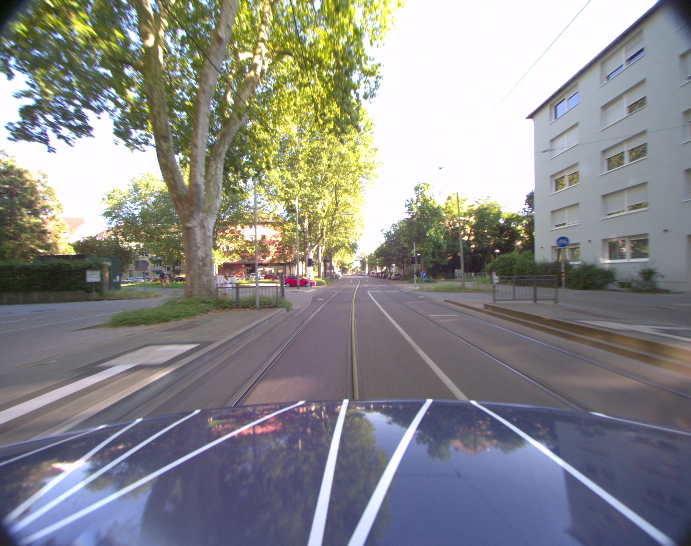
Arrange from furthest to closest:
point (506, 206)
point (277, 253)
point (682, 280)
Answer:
point (277, 253) > point (506, 206) > point (682, 280)

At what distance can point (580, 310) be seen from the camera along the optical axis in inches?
313

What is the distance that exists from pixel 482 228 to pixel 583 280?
2471 centimetres

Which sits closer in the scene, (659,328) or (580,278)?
(659,328)

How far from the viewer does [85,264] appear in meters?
16.1

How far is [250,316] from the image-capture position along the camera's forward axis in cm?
787

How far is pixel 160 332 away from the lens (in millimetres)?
6215

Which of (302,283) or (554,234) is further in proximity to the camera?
(302,283)

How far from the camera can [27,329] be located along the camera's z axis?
26.4ft

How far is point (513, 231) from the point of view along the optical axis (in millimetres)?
45313

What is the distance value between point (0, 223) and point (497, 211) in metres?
63.3

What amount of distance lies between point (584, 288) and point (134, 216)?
5437 cm

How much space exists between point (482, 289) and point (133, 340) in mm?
17302

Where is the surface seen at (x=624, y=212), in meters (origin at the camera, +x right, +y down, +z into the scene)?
(16.62, -3.56, 14.73)

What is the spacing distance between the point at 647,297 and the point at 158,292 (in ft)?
103

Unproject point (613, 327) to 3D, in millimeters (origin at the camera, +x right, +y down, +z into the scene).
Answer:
(6211, 1271, 5706)

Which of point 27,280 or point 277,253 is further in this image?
point 277,253

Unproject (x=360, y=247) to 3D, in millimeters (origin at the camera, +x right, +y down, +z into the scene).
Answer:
(4060, -7004, 69342)

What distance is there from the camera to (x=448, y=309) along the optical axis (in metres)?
10.3

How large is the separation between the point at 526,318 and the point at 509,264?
20847mm

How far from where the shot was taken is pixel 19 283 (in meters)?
16.2

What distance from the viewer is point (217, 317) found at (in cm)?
817

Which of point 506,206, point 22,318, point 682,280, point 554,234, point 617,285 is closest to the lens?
point 22,318
